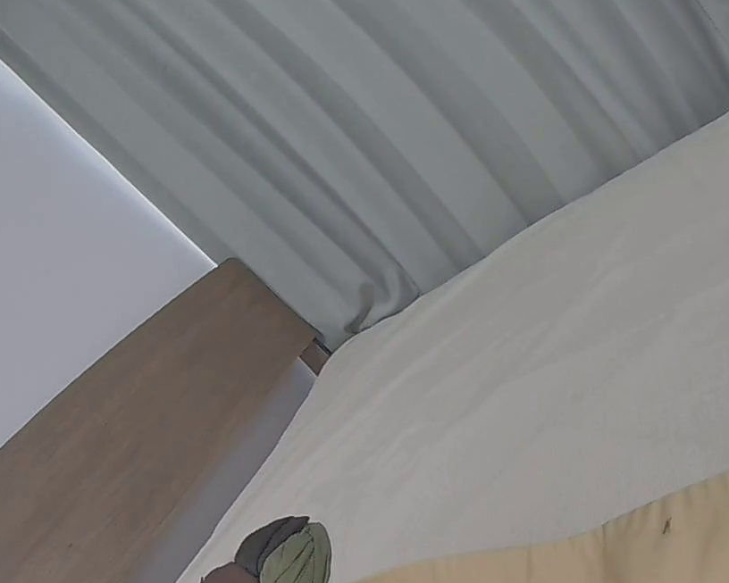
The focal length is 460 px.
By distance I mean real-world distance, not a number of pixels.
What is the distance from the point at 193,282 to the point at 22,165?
677 millimetres

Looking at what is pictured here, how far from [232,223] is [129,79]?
555 mm

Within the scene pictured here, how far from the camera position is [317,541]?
0.549 m

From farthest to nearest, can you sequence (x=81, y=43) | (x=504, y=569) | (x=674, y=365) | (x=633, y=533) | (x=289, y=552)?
1. (x=81, y=43)
2. (x=289, y=552)
3. (x=674, y=365)
4. (x=504, y=569)
5. (x=633, y=533)

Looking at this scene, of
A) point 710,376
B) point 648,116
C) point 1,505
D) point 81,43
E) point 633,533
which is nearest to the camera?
point 633,533

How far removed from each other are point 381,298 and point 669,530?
1248mm

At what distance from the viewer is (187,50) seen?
1.253m

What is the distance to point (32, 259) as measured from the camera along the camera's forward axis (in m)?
1.157

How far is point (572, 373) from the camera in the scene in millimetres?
494

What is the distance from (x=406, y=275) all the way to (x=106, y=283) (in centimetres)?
87.2

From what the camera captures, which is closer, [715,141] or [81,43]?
[715,141]

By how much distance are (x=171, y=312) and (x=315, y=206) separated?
0.510m

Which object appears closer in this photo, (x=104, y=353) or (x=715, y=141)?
(x=715, y=141)

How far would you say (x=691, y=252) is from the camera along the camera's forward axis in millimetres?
526

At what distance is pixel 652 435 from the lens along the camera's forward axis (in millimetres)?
332

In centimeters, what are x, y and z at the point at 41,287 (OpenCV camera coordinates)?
(-87.1, -5.8, 112.9)

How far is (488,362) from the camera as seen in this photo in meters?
0.679

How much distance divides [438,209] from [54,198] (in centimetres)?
114.2

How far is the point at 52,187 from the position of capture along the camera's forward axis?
1322mm

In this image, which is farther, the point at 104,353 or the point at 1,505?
the point at 104,353

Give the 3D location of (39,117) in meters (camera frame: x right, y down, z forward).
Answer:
(-1.096, -0.668, 1.431)

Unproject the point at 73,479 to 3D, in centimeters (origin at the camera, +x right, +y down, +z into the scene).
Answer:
(-64.2, 37.5, 84.6)

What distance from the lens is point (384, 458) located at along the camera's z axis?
25.63 inches
